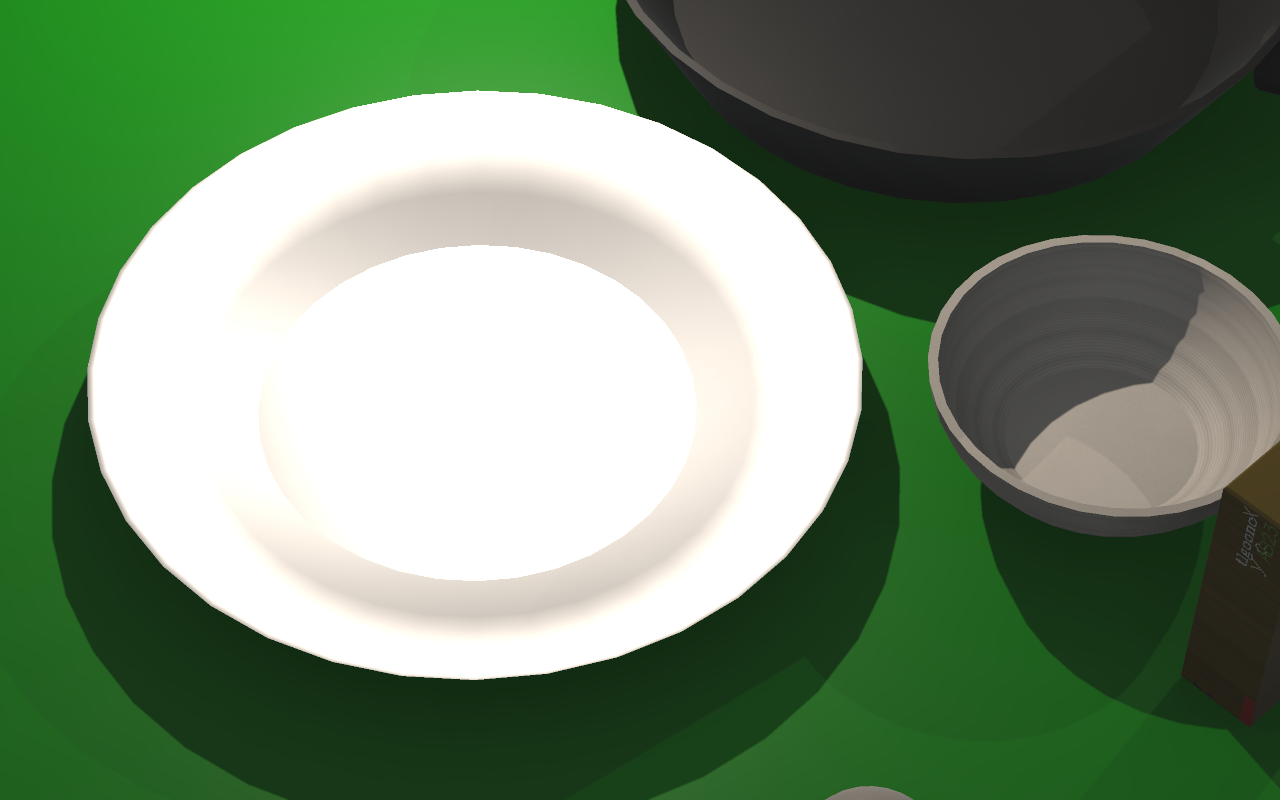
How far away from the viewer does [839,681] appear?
981mm

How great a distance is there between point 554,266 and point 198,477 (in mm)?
140

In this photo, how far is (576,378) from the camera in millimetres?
1048

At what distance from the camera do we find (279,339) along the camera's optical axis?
1057mm

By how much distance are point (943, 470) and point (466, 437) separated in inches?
5.69

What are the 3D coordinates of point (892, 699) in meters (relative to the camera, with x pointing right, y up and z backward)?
(0.072, -0.086, -0.977)

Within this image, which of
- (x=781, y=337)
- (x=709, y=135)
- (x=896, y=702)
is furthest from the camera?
(x=709, y=135)

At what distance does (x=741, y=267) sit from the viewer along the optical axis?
41.91 inches

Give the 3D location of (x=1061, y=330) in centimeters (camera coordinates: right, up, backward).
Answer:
(13.0, 2.1, -105.4)

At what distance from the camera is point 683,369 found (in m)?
1.051

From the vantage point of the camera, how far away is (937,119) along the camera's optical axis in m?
1.123

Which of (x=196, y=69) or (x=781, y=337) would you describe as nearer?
(x=781, y=337)

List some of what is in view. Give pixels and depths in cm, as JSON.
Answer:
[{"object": "bowl", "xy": [1107, 382], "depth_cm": 105.0}]

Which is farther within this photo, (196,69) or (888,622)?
(196,69)

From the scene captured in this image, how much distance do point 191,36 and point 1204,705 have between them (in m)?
0.414

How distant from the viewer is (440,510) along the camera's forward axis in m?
1.015

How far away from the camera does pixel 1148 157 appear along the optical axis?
1118 mm

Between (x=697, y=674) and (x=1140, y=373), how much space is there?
0.581 ft
